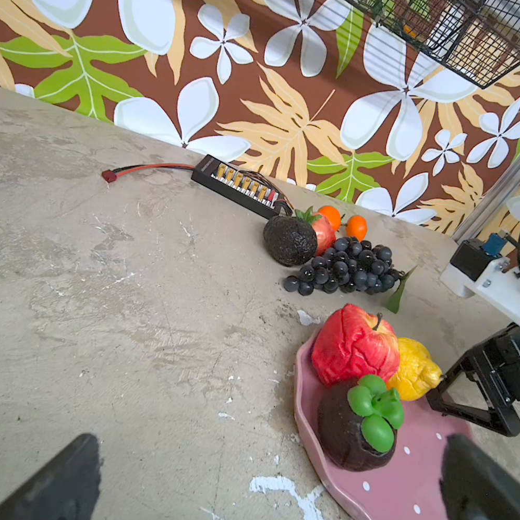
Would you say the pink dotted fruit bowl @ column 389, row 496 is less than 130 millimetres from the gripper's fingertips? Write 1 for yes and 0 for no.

0

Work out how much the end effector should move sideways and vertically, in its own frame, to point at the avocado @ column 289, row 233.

right 22 millimetres; down 79 millimetres

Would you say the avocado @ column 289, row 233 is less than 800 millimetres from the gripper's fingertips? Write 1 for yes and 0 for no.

1

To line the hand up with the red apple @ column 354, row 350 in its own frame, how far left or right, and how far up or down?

right 69 millimetres; down 106 millimetres

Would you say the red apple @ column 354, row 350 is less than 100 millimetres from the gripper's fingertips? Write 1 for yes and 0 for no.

0

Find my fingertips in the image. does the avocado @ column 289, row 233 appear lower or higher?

higher

